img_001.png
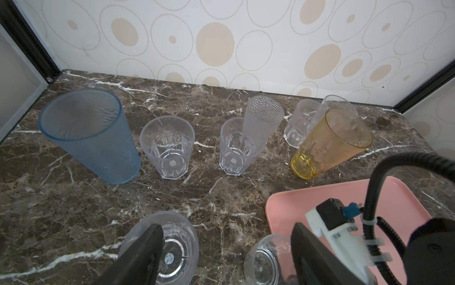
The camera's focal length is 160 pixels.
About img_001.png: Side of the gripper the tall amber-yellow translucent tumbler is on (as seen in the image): right
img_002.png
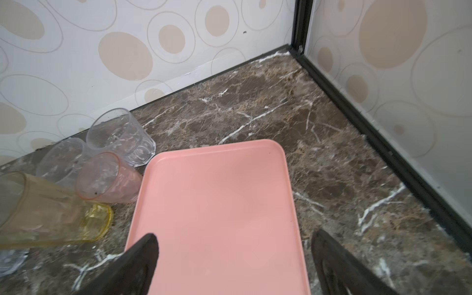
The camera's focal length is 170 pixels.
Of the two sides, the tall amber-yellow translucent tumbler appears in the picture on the left.
